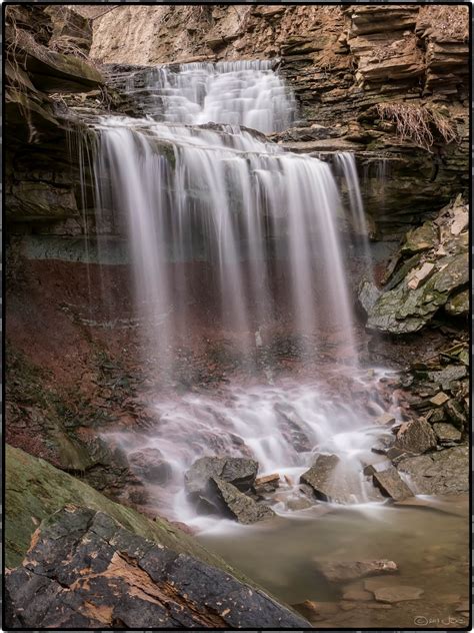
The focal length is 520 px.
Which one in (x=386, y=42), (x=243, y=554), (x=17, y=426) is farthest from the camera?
(x=386, y=42)

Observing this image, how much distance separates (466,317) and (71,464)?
8859 millimetres

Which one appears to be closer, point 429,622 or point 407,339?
point 429,622

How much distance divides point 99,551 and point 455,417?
25.0 feet

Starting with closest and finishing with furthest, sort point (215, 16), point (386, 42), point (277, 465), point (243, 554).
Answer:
point (243, 554) < point (277, 465) < point (386, 42) < point (215, 16)

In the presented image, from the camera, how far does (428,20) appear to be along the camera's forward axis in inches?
543

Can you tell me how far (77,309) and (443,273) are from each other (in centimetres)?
813

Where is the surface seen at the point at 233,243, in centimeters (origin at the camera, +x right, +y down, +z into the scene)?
(-8, -174, 1256)

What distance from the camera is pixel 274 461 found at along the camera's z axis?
849 cm

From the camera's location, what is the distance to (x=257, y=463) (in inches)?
299

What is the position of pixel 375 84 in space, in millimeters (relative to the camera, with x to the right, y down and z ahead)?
(3952, -6605, 14953)

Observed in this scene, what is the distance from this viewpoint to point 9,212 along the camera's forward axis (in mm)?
9594

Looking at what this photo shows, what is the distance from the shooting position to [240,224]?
1228 cm

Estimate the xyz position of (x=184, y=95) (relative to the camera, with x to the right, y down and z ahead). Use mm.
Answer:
(-1872, -7862, 18688)

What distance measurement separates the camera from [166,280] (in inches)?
473

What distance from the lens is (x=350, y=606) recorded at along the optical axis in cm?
425

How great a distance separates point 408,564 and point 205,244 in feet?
28.6

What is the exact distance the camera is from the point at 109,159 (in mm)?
10008

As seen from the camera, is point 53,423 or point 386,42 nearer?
point 53,423

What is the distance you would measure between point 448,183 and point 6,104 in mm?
11036

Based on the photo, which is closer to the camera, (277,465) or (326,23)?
(277,465)

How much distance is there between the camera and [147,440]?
846 cm

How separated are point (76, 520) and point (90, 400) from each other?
248 inches
